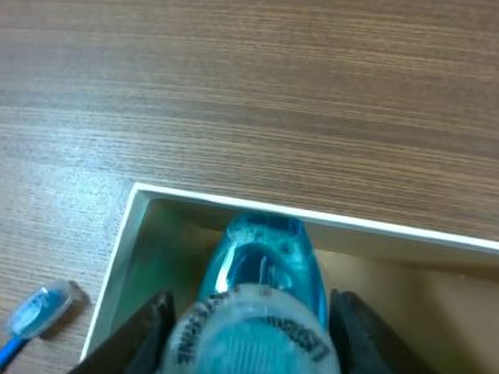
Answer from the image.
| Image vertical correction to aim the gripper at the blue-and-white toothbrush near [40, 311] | Down |
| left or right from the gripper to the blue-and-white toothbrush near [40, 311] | Left |
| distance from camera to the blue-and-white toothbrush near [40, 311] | 233 millimeters |
